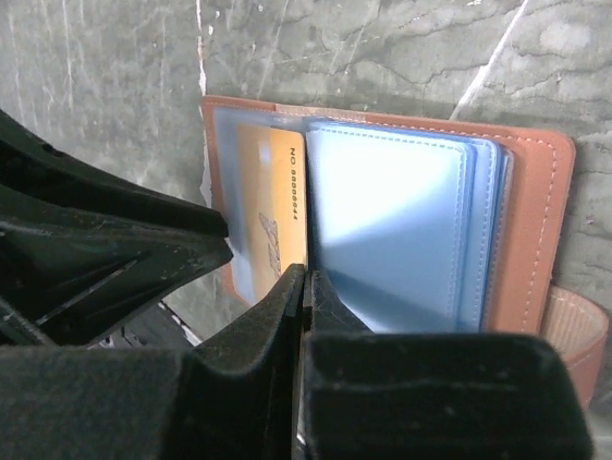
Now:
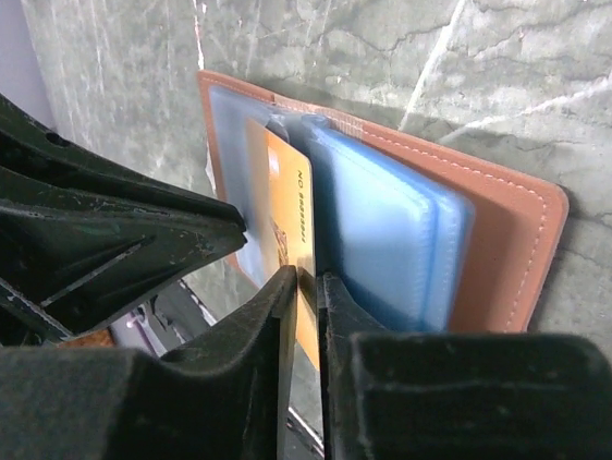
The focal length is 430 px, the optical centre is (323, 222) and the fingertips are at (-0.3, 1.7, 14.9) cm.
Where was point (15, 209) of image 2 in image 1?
[24, 227]
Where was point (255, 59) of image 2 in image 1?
[269, 83]
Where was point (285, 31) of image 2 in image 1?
[307, 58]
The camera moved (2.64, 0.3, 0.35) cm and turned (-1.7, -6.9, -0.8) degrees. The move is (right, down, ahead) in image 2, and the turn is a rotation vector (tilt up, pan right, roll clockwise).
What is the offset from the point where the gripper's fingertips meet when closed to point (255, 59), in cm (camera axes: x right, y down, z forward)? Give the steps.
Match in image 1: (269, 83)
Lens distortion: small
With the camera's turn undone = (269, 83) rotated by (1.7, 6.9, 0.8) degrees = (323, 69)
Disparity in x = 323 - 255 = 68 px
Pixels from centre = 323 - 323 = 0 px
Depth = (focal length × move right - pixels from centre × move ahead) / disparity = (430 × 2.64 - 0 × 0.35) / 68 = (1135.2 - 0) / 68 = 1135.2 / 68 = 16.7 cm
Right of the camera = (x - centre x) × depth / focal length = (255 - 323) × 16.7 / 430 = -2.6 cm
Down from the camera = (y - centre y) × depth / focal length = (59 - 222) × 16.7 / 430 = -6.3 cm
Offset = (right, down, depth) - fingertips = (-2.6, -6.3, 16.7) - (-0.3, 1.7, 14.9) = (-2.3, -8.0, 1.8) cm
Would closing now pinch that exact spot? no
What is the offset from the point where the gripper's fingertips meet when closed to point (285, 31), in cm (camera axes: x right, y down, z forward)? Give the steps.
Match in image 1: (307, 58)
Lens distortion: small
With the camera's turn undone = (307, 58) rotated by (1.7, 6.9, 0.8) degrees = (361, 43)
Disparity in x = 361 - 285 = 76 px
Pixels from centre = 361 - 323 = 38 px
Depth = (focal length × move right - pixels from centre × move ahead) / disparity = (430 × 2.64 - 38 × 0.35) / 76 = (1135.2 - 13.3) / 76 = 1121.9 / 76 = 14.8 cm
Right of the camera = (x - centre x) × depth / focal length = (285 - 323) × 14.8 / 430 = -1.3 cm
Down from the camera = (y - centre y) × depth / focal length = (31 - 222) × 14.8 / 430 = -6.6 cm
Offset = (right, down, depth) - fingertips = (-1.3, -6.6, 14.8) - (-0.3, 1.7, 14.9) = (-1.0, -8.3, -0.1) cm
Would closing now pinch that exact spot? no
